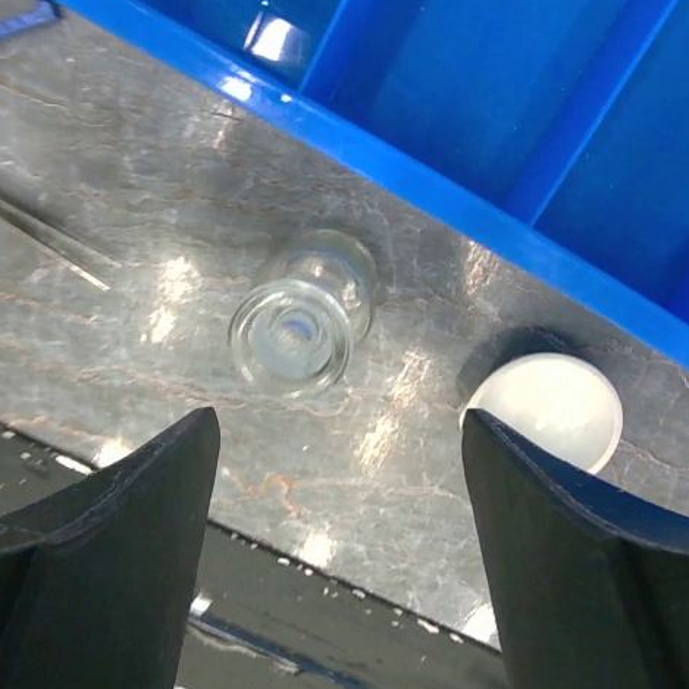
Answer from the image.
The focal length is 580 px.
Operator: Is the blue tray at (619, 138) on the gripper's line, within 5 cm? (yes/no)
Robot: no
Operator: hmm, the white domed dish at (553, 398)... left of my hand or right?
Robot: right
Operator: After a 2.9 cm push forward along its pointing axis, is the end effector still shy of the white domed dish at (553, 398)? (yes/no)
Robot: yes
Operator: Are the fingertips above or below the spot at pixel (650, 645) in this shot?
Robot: above
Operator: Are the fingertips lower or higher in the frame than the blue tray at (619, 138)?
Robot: lower
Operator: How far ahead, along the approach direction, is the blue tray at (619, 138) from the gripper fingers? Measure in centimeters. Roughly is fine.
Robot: 12 cm
